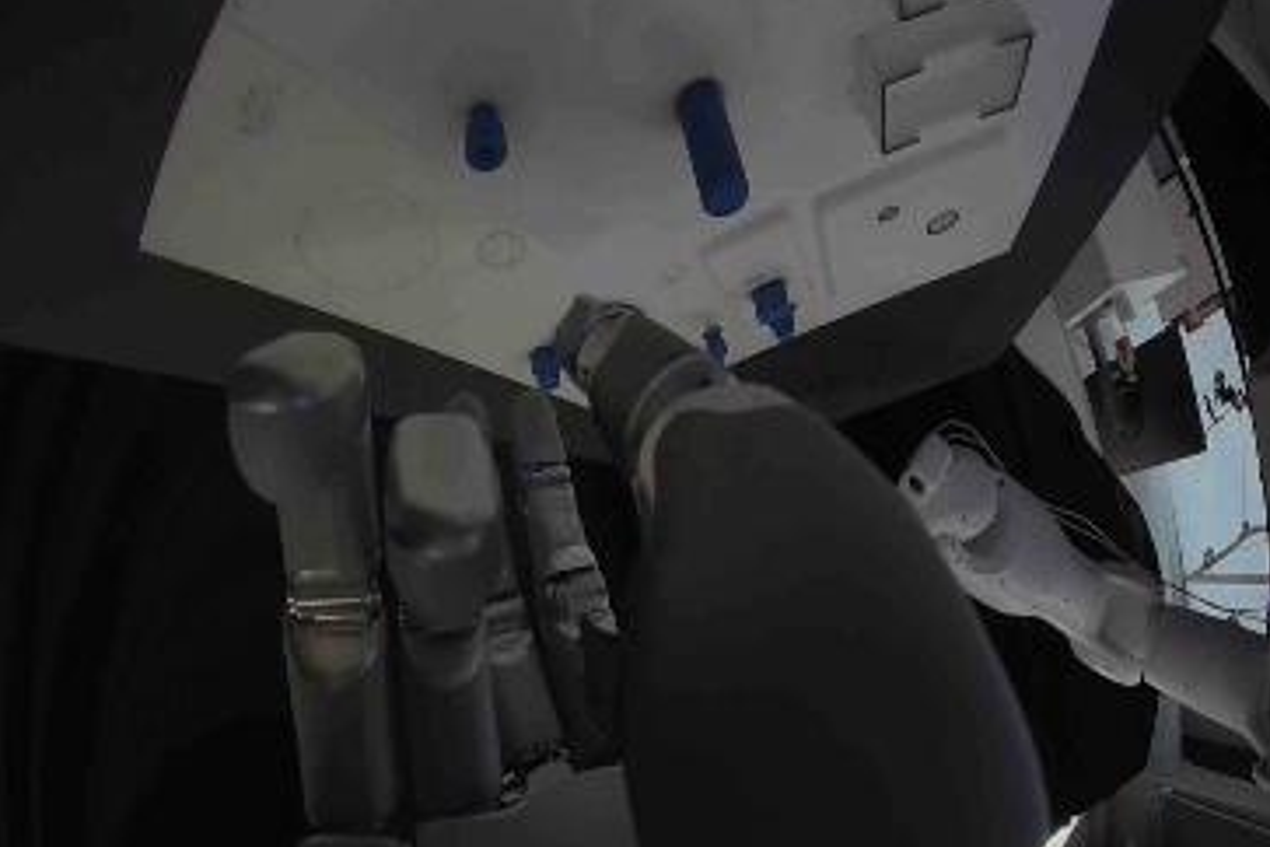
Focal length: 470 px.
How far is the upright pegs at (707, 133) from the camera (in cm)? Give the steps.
Actual size: about 4.1 cm
Endpoints: (693, 83), (731, 214)
Size in the image = sqrt((731 - 693)^2 + (214 - 83)^2) = 136 px
Depth = focal length * actual size / size in the image = 470 * 4.1 / 136 = 14.2 cm
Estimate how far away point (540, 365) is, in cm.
29.9
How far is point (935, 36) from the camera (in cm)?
12.3
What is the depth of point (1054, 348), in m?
1.250
